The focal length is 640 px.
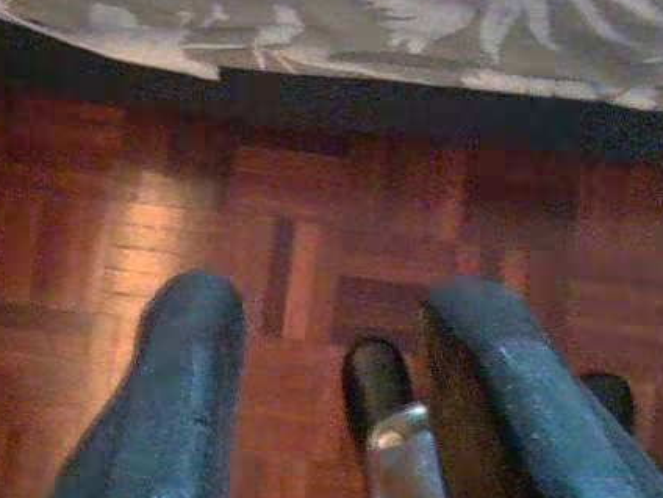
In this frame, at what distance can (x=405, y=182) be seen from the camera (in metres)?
0.699

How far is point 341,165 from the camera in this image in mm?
694

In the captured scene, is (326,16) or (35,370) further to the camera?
(35,370)

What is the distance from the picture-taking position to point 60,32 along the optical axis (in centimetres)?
44.2

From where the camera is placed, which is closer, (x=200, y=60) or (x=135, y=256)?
(x=200, y=60)

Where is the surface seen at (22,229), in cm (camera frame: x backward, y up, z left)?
(-65.8, 2.1, 33.5)

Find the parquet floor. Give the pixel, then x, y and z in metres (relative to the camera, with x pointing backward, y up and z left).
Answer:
(94,246), at (-0.662, 0.002, 0.257)

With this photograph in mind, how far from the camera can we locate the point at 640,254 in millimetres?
717

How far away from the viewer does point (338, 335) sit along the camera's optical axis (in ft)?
2.224

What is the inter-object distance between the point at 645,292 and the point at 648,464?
0.720 meters

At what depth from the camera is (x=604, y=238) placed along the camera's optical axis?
0.716 meters

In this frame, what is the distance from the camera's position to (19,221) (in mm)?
658

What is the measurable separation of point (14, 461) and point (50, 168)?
12.37 inches

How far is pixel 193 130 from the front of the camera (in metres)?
0.685

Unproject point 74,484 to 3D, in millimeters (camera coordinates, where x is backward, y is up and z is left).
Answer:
(-58, -23, 25)

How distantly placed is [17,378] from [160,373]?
2.183ft

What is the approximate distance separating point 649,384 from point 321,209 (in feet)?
1.325

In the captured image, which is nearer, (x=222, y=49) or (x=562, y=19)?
(x=562, y=19)
